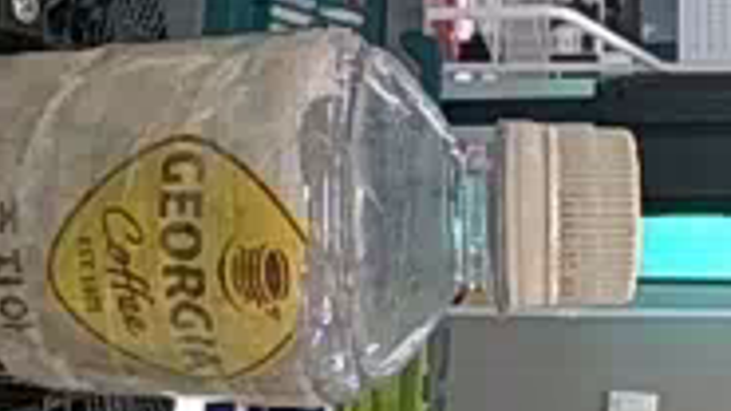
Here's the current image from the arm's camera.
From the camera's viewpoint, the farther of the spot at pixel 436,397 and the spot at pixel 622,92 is the spot at pixel 436,397.
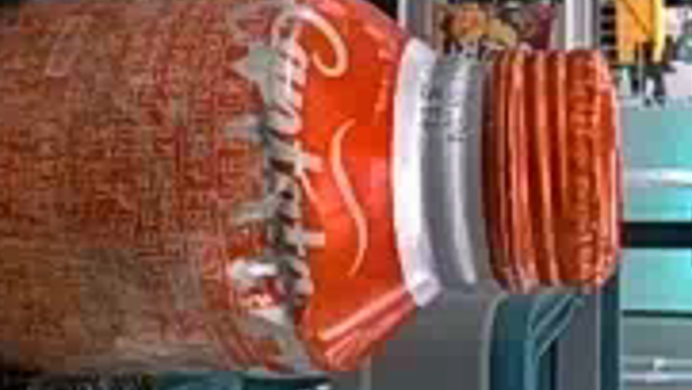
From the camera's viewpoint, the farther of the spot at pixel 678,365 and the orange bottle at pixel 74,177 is the spot at pixel 678,365.
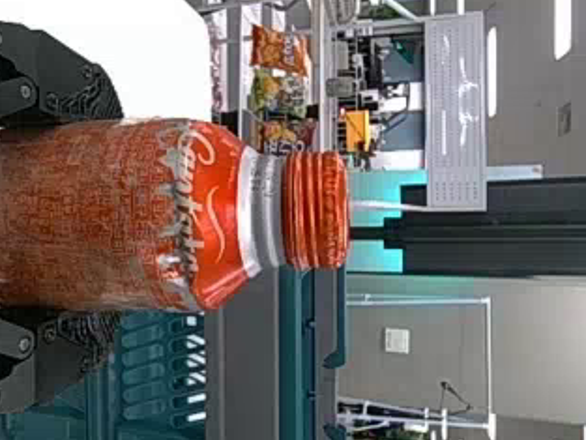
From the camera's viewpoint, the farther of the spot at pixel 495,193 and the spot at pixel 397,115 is the spot at pixel 397,115.
